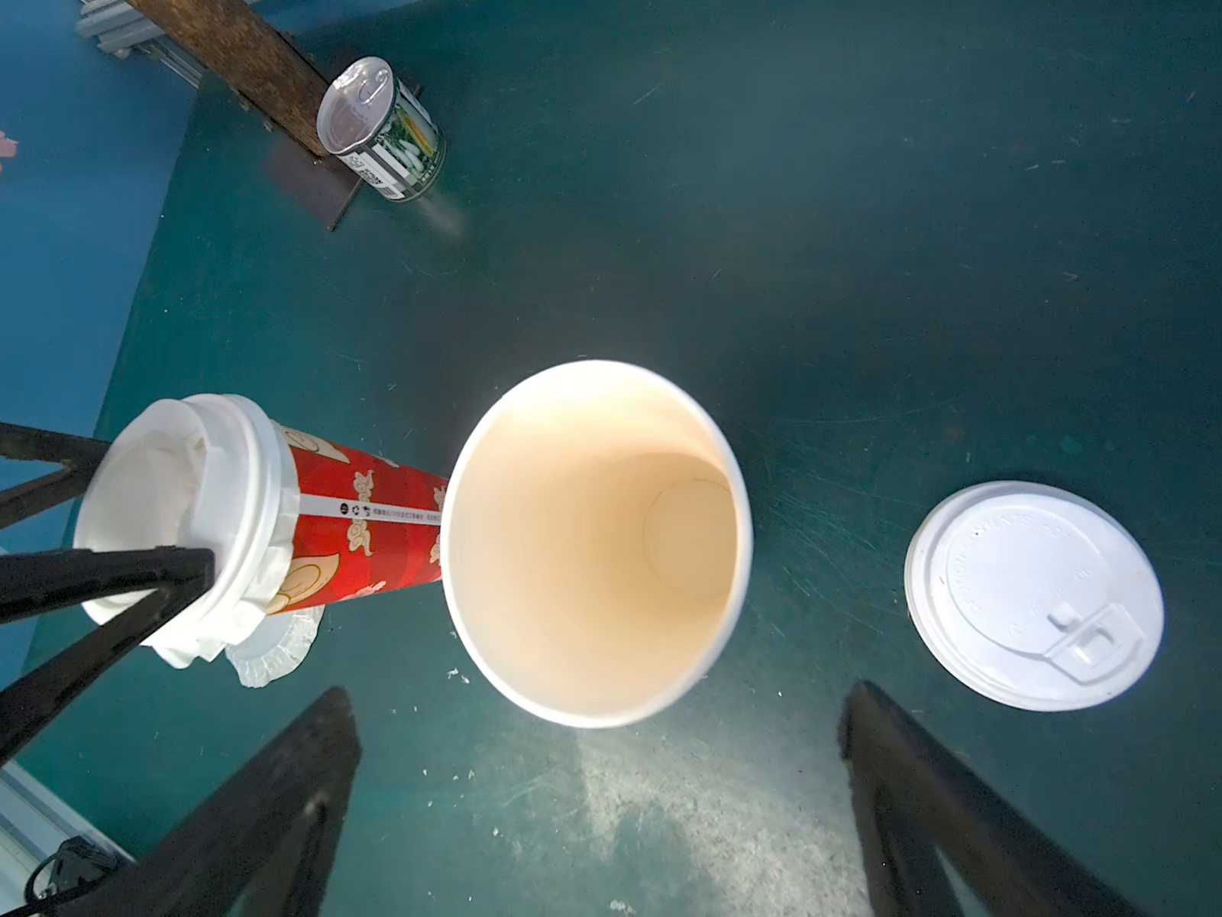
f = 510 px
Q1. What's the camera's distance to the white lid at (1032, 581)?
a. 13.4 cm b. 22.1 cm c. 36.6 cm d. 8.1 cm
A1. b. 22.1 cm

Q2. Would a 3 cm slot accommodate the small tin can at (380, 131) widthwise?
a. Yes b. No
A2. b. No

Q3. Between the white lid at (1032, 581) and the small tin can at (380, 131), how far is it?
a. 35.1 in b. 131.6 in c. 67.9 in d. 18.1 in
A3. d. 18.1 in

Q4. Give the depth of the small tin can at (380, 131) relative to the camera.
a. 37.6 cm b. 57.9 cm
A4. a. 37.6 cm

